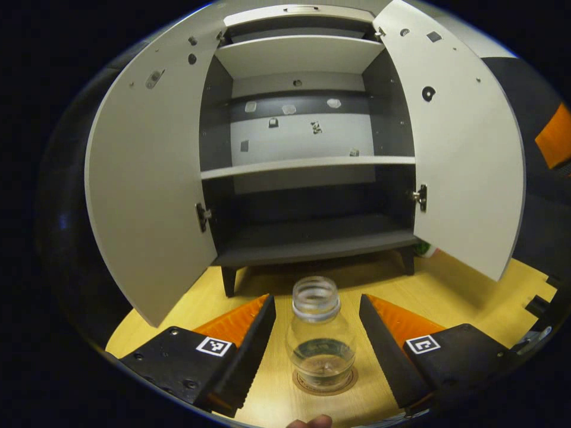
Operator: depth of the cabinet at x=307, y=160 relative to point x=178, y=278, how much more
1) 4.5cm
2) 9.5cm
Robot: 2)
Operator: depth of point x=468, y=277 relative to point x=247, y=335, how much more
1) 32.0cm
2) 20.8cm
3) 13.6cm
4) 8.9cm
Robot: 2)
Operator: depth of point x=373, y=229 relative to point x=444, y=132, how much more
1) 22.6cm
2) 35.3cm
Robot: 1)
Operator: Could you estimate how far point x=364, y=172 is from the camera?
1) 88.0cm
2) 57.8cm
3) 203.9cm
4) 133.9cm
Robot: 2)
